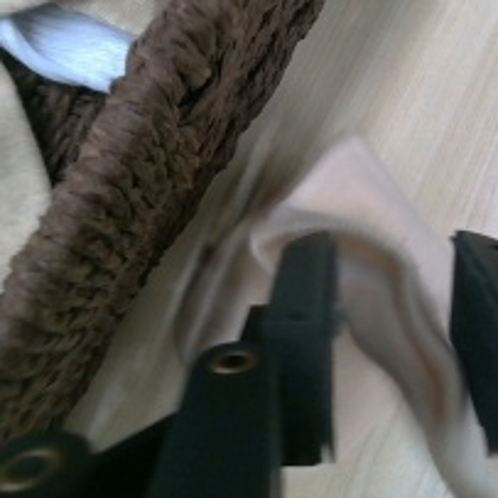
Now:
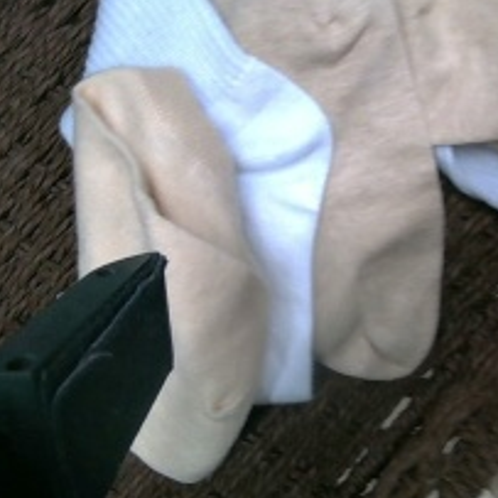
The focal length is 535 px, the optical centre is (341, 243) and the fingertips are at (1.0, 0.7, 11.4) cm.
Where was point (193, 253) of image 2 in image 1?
out of view
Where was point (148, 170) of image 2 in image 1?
out of view
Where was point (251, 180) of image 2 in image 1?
out of view
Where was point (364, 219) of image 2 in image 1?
out of view
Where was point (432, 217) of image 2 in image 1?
[7, 119]
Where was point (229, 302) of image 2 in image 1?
out of view
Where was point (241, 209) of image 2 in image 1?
out of view
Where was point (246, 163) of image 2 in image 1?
out of view
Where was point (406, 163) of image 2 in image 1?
out of view
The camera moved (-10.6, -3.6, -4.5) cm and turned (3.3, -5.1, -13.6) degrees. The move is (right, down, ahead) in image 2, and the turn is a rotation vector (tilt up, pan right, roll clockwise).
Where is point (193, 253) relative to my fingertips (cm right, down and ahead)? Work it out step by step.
Same point in image 1: out of view, so can't triangulate
Estimated depth: about 15.0 cm
Right of the camera = (x - centre x) * depth / focal length = (193 - 341) * 15.0 / 535 = -4.1 cm
Down from the camera = (y - centre y) * depth / focal length = (253 - 243) * 15.0 / 535 = 0.3 cm
Offset = (right, down, depth) - fingertips = (-4.1, 0.3, 15.0) - (1.0, 0.7, 11.4) = (-5.1, -0.4, 3.6) cm
Between the fingers? no
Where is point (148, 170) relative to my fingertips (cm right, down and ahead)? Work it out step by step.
Same point in image 1: out of view, so can't triangulate
Estimated depth: about 16.3 cm
Right of the camera = (x - centre x) * depth / focal length = (148 - 341) * 16.3 / 535 = -5.9 cm
Down from the camera = (y - centre y) * depth / focal length = (170 - 243) * 16.3 / 535 = -2.2 cm
Offset = (right, down, depth) - fingertips = (-5.9, -2.2, 16.3) - (1.0, 0.7, 11.4) = (-6.9, -2.9, 4.9) cm
Between the fingers? no
